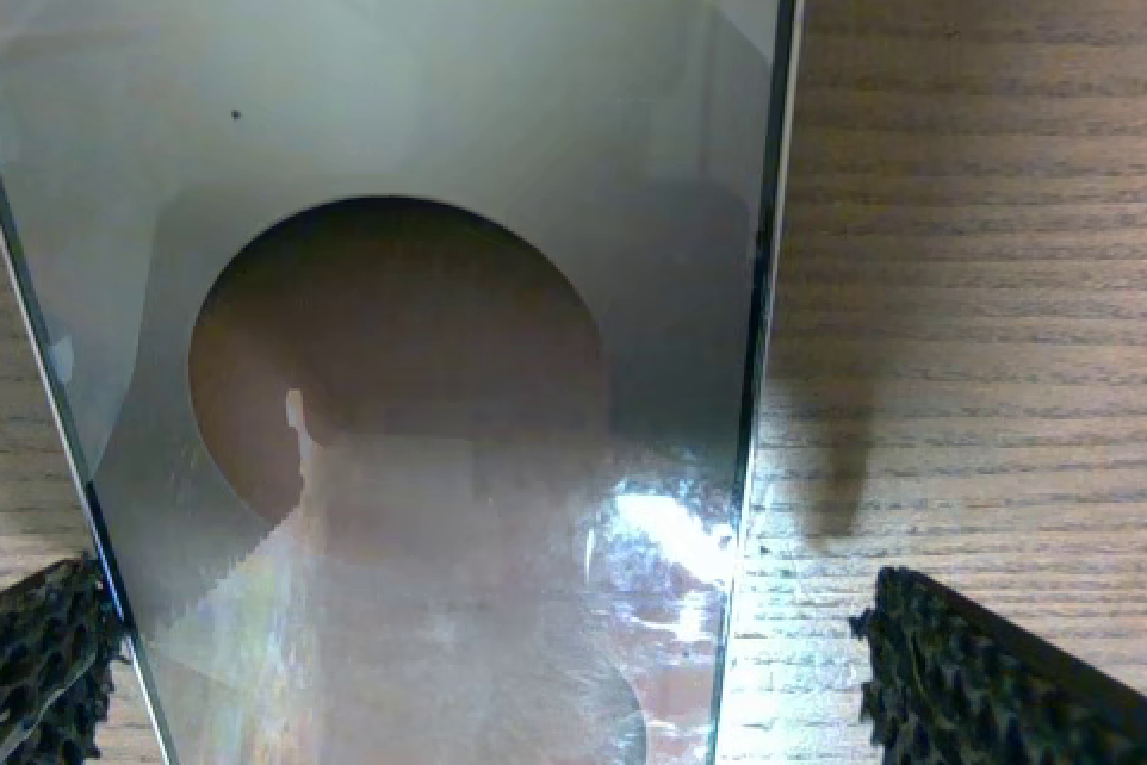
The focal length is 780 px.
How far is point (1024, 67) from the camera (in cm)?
8.1
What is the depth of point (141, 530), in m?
0.100
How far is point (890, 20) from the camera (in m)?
0.079
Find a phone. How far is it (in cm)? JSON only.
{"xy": [377, 134], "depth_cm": 8.0}
